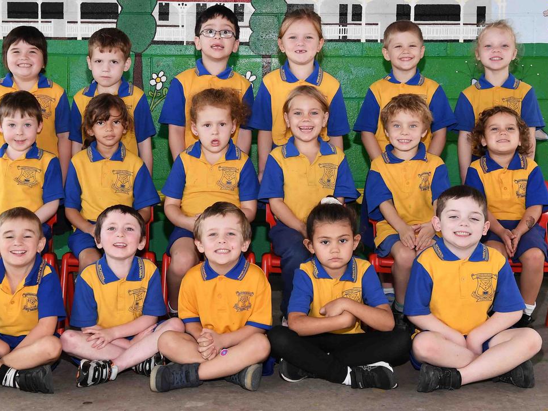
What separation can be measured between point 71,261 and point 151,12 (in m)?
1.97

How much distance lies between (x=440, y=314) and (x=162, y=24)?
277 cm

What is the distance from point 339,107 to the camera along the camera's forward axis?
390 cm

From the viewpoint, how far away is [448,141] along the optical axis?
476 cm

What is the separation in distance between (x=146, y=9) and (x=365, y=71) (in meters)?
1.55

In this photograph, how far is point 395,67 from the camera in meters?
4.05

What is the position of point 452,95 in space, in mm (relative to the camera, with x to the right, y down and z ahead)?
(1239, -765, 4784)

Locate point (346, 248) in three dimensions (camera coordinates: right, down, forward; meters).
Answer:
(0.32, 0.19, 3.04)

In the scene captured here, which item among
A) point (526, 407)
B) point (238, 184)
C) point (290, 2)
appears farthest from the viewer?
point (290, 2)

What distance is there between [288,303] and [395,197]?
0.91m

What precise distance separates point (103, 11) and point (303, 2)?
53.4 inches

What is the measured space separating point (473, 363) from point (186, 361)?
1.20 m

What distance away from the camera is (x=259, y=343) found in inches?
114

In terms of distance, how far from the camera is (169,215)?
3527 mm

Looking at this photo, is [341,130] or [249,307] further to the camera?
[341,130]

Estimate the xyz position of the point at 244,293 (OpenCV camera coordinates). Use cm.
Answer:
(-13, 39, 305)

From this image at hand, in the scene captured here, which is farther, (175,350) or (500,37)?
(500,37)

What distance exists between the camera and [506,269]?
3043 mm

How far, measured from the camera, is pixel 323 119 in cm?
361

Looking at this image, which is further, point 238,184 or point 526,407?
point 238,184

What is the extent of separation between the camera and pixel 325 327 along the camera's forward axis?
2.94 m

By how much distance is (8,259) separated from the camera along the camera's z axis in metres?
2.97

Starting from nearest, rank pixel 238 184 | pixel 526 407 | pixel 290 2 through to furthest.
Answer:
pixel 526 407
pixel 238 184
pixel 290 2
